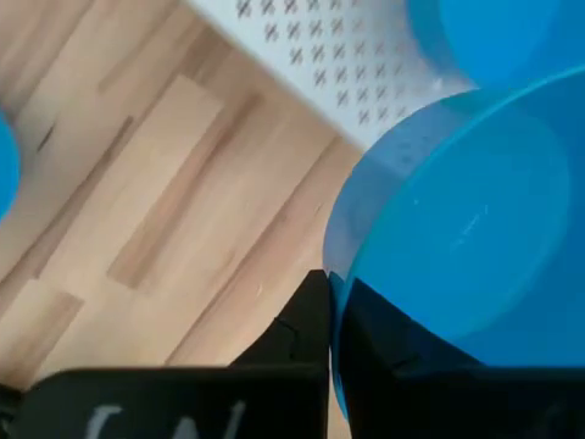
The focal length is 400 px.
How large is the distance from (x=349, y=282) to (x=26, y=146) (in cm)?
30.1

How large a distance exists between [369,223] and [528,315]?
0.108m

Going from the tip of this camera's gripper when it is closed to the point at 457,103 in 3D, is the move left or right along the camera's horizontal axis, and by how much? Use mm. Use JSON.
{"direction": "right", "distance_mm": 28}

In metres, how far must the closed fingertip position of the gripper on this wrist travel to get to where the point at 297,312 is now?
0.033

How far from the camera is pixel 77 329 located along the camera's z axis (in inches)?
13.49

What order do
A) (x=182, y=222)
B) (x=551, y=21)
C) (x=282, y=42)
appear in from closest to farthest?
1. (x=282, y=42)
2. (x=551, y=21)
3. (x=182, y=222)

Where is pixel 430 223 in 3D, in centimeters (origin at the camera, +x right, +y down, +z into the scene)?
(4.7, 0.1, 13.2)

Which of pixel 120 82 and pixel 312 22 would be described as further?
pixel 120 82

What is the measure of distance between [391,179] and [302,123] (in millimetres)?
268

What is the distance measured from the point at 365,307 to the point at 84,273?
31.4 cm

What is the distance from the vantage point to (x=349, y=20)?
0.197 m

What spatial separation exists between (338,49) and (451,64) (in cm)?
6.0

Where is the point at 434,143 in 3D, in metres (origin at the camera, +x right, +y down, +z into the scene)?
(0.029, -0.015, 0.079)

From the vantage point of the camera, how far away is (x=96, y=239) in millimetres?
324

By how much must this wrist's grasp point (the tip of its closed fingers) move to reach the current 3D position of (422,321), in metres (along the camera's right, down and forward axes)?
(0.037, 0.018, 0.037)

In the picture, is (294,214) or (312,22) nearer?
(312,22)

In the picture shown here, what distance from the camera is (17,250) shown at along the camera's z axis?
1.018 feet

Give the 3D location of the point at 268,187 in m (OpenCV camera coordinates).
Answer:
(-0.021, -0.029, 0.352)

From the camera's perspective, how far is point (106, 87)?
29.4 cm

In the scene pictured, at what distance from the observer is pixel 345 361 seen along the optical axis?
0.086 m

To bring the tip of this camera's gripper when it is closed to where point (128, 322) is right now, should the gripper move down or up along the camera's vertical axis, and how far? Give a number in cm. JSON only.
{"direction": "down", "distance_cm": 7.3}

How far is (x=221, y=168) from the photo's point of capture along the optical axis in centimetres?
33.5

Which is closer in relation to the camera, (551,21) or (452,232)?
(452,232)

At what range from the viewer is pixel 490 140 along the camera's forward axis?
123mm

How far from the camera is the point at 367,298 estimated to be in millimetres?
86

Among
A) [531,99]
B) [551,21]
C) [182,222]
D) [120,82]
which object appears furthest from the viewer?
[182,222]

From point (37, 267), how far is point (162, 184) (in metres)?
0.120
